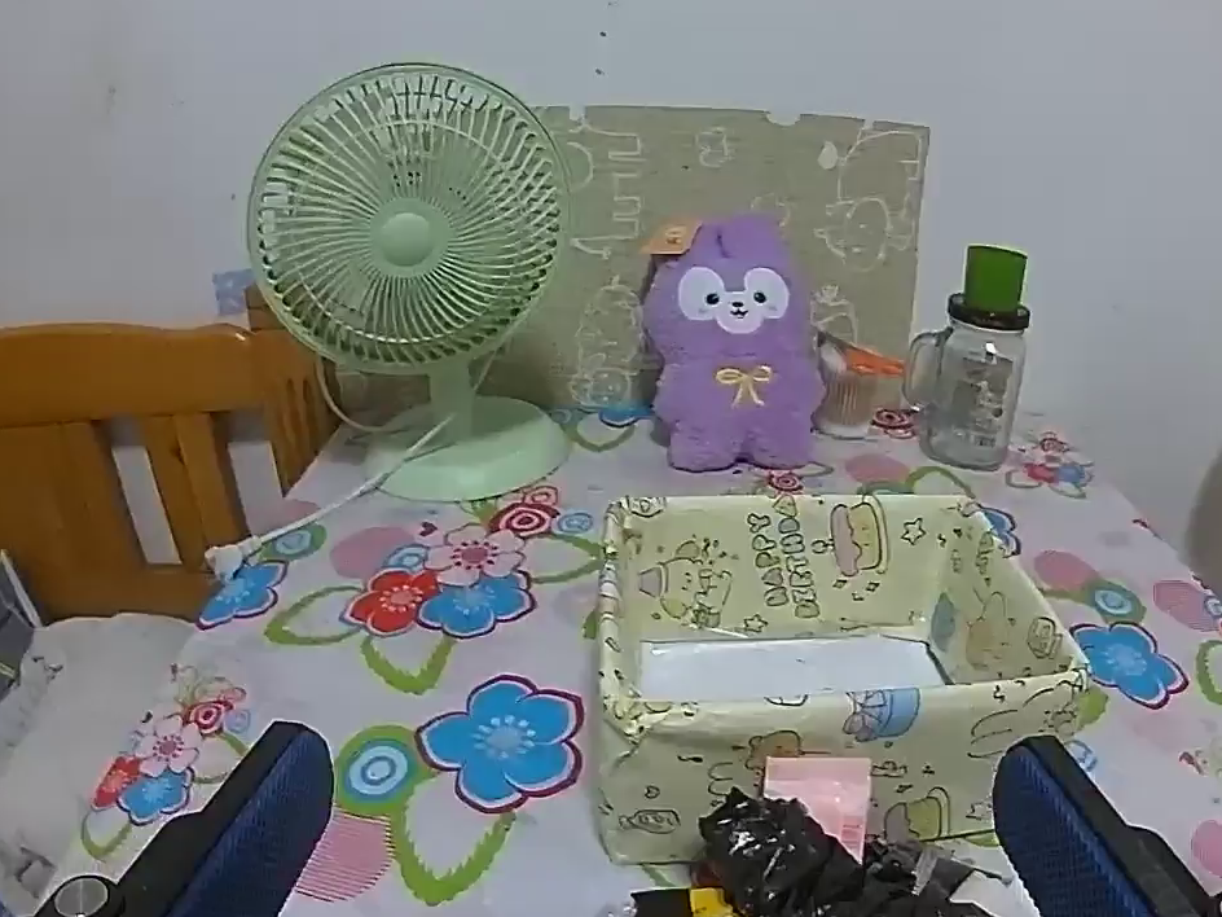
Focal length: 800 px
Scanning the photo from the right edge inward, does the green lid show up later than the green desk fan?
No
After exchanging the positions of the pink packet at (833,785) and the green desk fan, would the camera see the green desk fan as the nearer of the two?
Yes
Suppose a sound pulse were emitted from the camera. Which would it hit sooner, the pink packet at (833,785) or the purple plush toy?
The pink packet
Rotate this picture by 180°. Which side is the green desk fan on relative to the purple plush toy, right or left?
Right
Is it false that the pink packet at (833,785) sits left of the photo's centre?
Yes
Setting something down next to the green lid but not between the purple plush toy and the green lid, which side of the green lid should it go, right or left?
Right
